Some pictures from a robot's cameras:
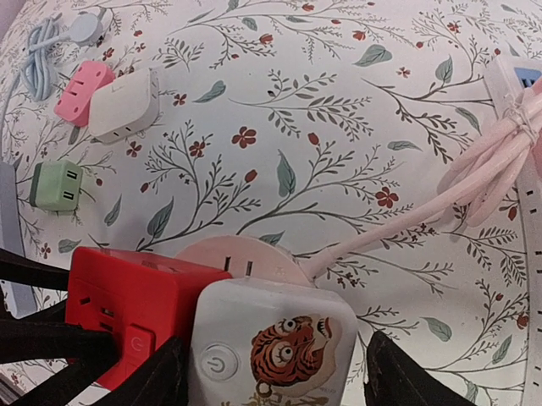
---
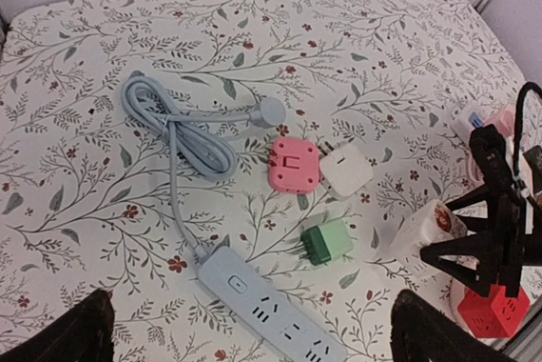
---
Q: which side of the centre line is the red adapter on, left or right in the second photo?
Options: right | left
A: right
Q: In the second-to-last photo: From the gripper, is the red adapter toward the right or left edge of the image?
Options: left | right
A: left
